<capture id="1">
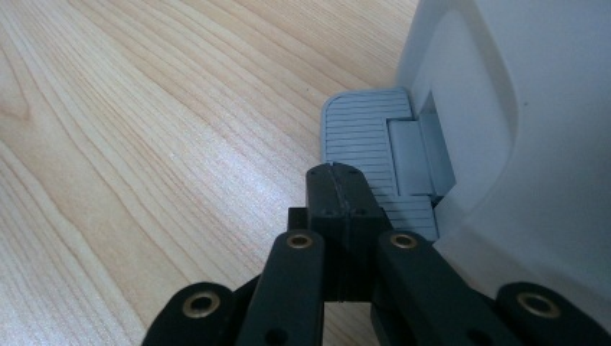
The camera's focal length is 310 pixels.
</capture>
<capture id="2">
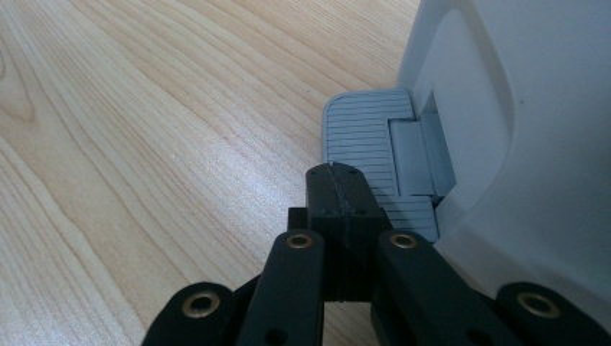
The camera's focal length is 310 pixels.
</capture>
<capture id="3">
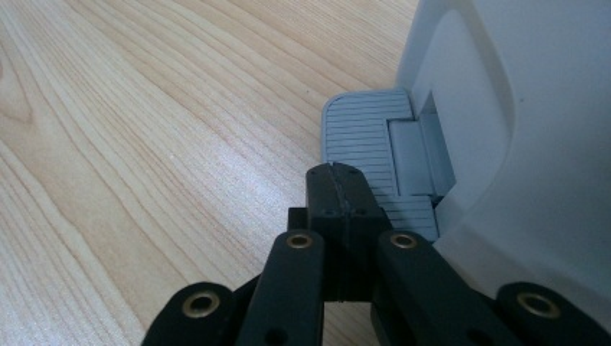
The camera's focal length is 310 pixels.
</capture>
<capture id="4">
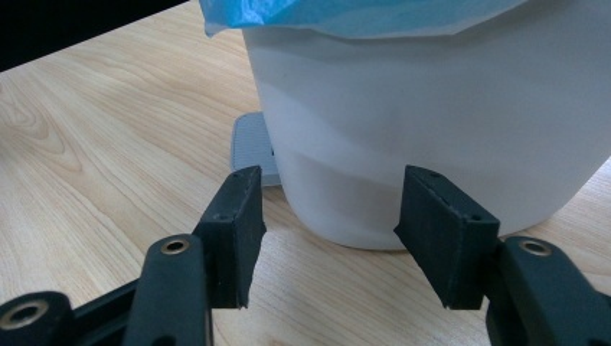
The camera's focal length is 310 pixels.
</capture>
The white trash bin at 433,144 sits 12.0 cm from the camera.
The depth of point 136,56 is 41.1 cm.
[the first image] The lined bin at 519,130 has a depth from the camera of 5.8 cm.
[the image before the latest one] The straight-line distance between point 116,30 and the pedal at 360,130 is 16.4 cm.
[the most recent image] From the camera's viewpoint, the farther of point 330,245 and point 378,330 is point 330,245.
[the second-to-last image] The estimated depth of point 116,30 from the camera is 18.2 cm.
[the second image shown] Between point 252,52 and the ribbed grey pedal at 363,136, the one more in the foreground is the ribbed grey pedal at 363,136.
